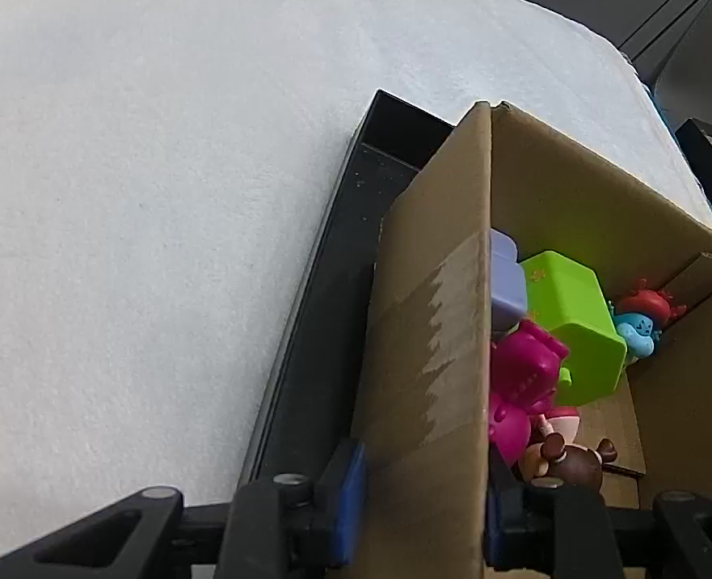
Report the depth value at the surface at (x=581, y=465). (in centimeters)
19.5 cm

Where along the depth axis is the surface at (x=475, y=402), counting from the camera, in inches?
4.7 in

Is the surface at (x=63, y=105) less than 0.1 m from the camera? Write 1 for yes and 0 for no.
0

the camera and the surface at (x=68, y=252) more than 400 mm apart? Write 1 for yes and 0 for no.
0

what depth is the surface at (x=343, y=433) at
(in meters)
0.199 m

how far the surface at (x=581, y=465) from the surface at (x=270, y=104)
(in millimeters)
216 mm

